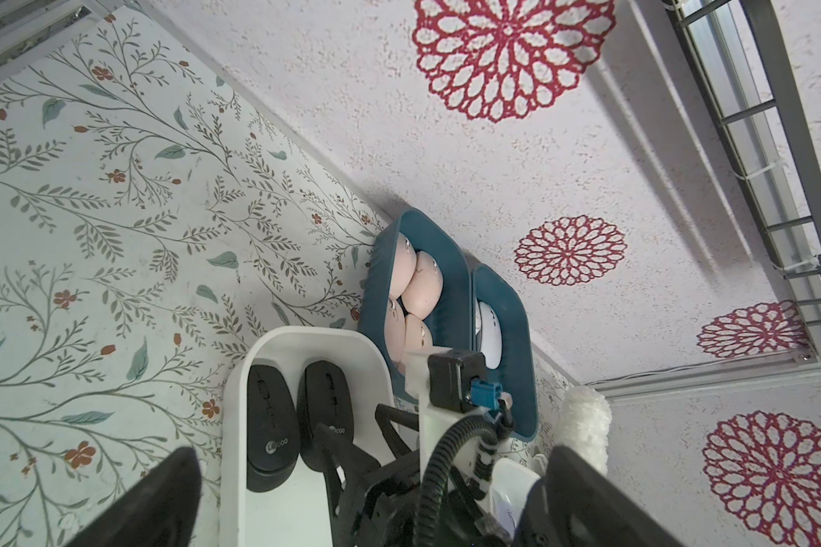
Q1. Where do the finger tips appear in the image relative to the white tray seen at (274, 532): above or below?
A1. Above

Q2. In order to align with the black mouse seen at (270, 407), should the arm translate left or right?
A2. Left

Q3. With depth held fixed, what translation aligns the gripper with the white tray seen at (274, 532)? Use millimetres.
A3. 89 mm to the left, 252 mm down

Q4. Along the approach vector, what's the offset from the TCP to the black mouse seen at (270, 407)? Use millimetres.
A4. 171 mm

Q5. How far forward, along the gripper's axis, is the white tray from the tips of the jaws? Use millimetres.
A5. 119 mm

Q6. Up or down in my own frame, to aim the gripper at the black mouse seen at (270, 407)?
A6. Down

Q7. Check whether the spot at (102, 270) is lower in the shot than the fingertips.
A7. No

